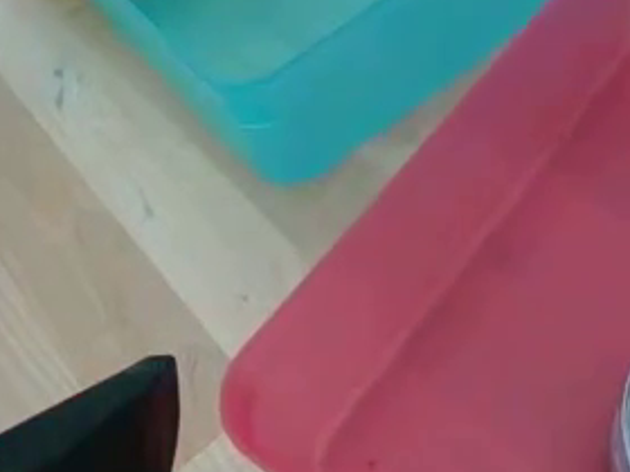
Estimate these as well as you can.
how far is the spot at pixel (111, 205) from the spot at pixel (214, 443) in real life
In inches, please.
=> Roughly 4.8 inches.
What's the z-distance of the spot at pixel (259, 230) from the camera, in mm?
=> I'd say 294 millimeters.
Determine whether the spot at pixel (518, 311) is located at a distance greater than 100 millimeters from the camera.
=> yes
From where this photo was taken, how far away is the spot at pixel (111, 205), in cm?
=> The depth is 31.7 centimeters.
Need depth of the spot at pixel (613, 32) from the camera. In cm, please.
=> 29.5 centimeters, roughly.
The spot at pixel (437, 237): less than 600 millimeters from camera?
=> yes
